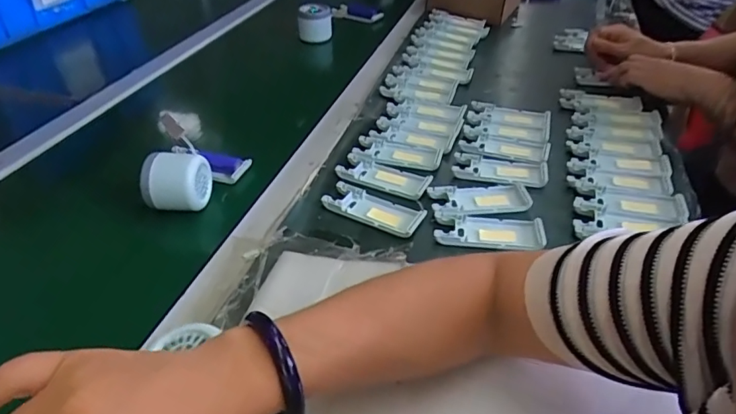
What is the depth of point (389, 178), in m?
0.565
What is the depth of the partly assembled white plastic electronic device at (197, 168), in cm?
53.3
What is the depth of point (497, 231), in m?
0.495
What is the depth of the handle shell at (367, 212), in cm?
52.6
